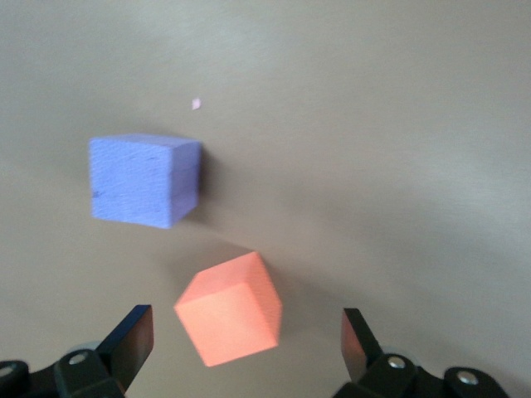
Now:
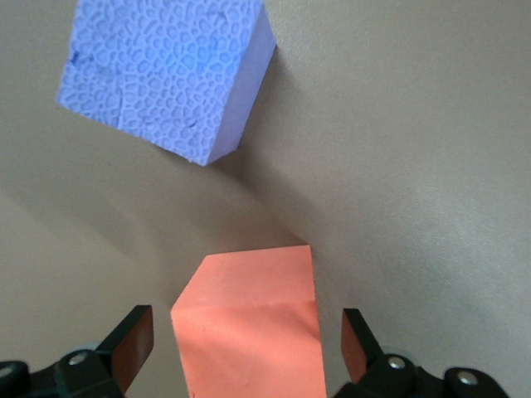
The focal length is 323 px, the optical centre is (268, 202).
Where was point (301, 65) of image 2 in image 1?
[218, 147]
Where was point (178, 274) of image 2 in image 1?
[187, 288]
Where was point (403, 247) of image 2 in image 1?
[315, 236]
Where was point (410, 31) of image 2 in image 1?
[273, 112]
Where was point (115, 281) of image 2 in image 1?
[151, 302]
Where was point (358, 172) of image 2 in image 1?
[271, 199]
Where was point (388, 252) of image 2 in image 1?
[307, 242]
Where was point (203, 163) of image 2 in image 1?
[169, 227]
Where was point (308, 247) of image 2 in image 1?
[257, 251]
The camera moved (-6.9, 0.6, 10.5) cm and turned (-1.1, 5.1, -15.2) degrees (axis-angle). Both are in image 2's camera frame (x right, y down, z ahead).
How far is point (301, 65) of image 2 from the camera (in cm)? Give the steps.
In image 1: (218, 147)
Lens distortion: small
With the camera's turn undone = (218, 147) rotated by (1.1, -5.1, 15.2) degrees = (206, 124)
Disparity in x = 206 - 301 = -95 px
Pixels from centre = 206 - 268 = -62 px
Depth = (focal length * move right - pixels from centre * move ahead) / disparity = (323 * (-6.9) - (-62) * 10.5) / (-95) = (-2228.7 - (-651)) / (-95) = -1577.7 / (-95) = 16.6 cm
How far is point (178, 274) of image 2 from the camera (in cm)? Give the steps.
In image 1: (187, 288)
Lens distortion: small
With the camera's turn undone = (187, 288) rotated by (1.1, -5.1, 15.2) degrees = (137, 255)
Disparity in x = 137 - 178 = -41 px
Pixels from centre = 137 - 268 = -131 px
Depth = (focal length * move right - pixels from centre * move ahead) / disparity = (323 * (-6.9) - (-131) * 10.5) / (-41) = (-2228.7 - (-1375.5)) / (-41) = -853.2 / (-41) = 20.8 cm
